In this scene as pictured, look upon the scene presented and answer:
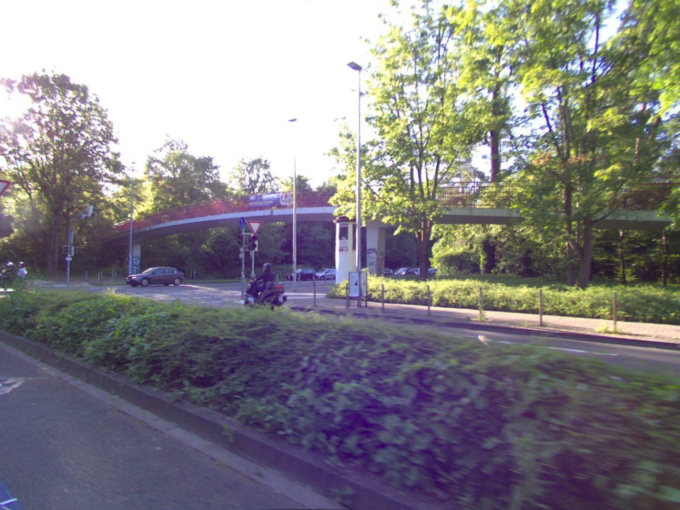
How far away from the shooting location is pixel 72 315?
21.4ft

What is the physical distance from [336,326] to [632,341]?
22.1ft

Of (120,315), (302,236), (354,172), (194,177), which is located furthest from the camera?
(302,236)

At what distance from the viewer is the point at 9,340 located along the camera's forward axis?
7.46 m

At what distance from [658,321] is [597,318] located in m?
1.36

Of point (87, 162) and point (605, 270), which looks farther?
point (87, 162)

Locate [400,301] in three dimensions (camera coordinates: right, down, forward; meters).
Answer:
(2.36, 1.77, 16.89)

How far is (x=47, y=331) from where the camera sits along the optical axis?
271 inches

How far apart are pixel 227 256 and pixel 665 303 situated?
41.1 metres

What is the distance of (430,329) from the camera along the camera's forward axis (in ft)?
37.8

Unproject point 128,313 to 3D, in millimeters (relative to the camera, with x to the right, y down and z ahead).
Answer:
(-3248, 875, 6313)

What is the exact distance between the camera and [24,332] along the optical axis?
7.40 metres

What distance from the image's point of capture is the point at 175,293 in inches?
1086

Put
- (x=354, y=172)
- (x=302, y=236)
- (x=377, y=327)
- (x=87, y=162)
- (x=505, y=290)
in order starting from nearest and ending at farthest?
(x=377, y=327)
(x=505, y=290)
(x=354, y=172)
(x=87, y=162)
(x=302, y=236)

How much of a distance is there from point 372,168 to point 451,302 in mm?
5868

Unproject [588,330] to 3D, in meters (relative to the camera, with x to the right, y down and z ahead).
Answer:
(5.83, 1.73, 10.42)

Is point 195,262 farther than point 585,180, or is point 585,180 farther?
point 195,262

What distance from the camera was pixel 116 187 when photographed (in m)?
41.1

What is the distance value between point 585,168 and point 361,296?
26.2 ft

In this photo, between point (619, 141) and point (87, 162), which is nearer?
point (619, 141)

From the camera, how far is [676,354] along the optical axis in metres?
8.37

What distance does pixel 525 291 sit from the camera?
49.8 ft

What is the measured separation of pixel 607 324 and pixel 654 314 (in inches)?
109
